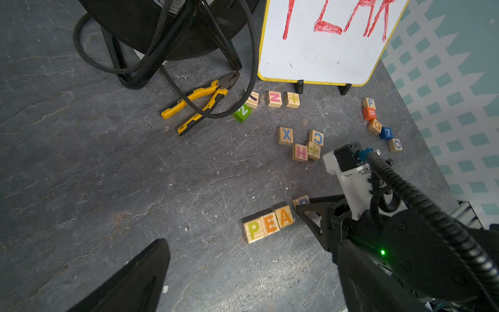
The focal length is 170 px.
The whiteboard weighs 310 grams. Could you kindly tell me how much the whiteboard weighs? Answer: 310 grams
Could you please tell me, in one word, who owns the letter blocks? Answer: Unknown
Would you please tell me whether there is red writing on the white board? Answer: Yes, there is.
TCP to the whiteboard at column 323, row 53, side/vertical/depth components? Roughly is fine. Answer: 159 mm to the right, then 94 mm up, then 373 mm forward.
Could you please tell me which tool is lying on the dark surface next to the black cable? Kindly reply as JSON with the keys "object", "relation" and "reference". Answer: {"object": "yellow-handled pliers", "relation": "next to", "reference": "black cable"}
